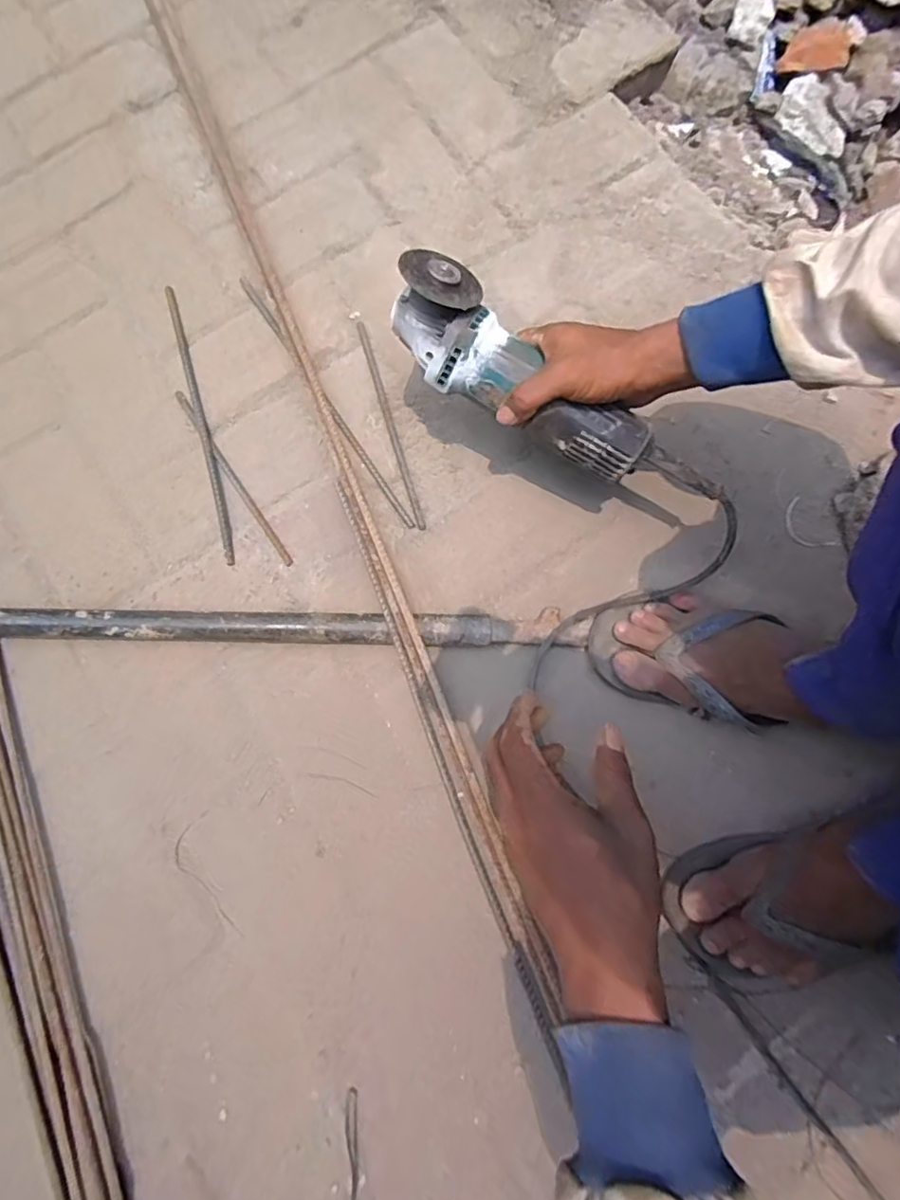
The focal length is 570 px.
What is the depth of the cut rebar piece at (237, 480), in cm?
60.2
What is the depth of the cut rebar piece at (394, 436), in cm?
61.1
